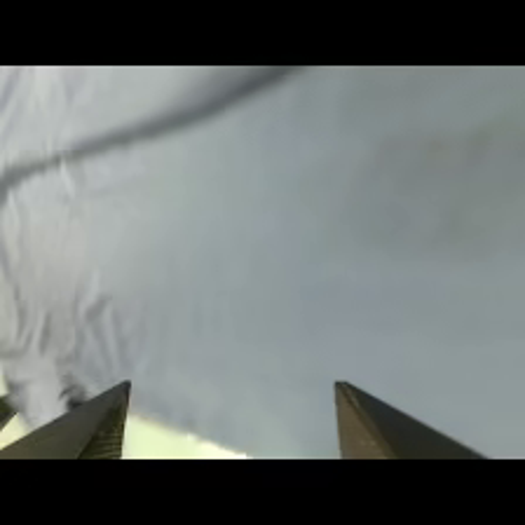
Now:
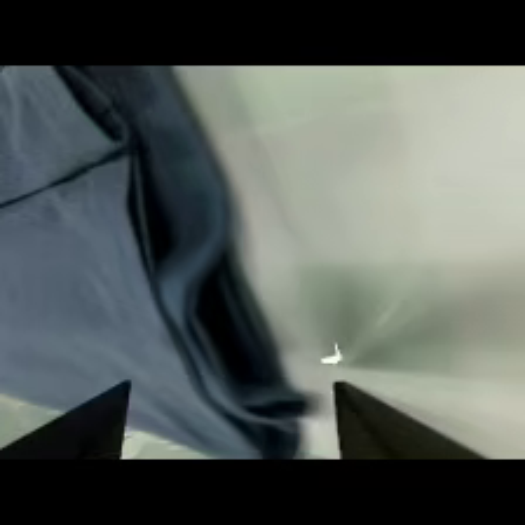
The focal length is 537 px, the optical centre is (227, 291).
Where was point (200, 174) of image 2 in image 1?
out of view
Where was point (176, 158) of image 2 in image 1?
out of view
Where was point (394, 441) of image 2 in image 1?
on the gripper
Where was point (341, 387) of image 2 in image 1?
on the gripper
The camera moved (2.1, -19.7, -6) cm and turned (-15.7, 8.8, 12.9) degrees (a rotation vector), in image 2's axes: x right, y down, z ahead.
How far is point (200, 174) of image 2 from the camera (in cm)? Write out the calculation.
Match in image 1: out of view, so can't triangulate
Depth by eye ≈ 17.1 cm
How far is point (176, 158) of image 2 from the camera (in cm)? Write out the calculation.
Match in image 1: out of view, so can't triangulate
Depth by eye ≈ 17.1 cm
